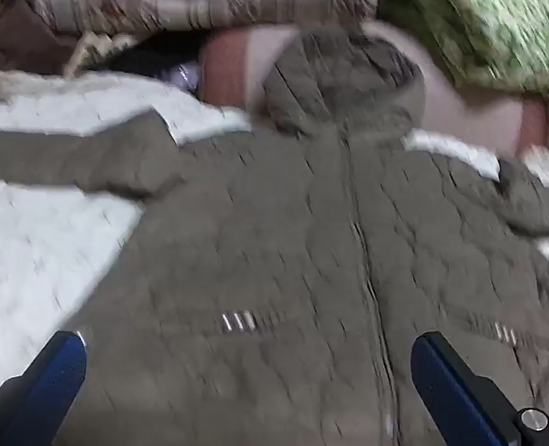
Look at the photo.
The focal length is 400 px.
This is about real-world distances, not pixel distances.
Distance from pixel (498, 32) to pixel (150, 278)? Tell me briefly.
About 723 mm.
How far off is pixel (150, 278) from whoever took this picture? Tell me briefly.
356 mm from the camera.
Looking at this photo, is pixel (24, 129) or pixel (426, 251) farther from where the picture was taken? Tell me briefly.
That would be pixel (24, 129).
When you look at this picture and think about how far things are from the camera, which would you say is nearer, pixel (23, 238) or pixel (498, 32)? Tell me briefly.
pixel (23, 238)
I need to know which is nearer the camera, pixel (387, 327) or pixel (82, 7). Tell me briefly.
pixel (387, 327)
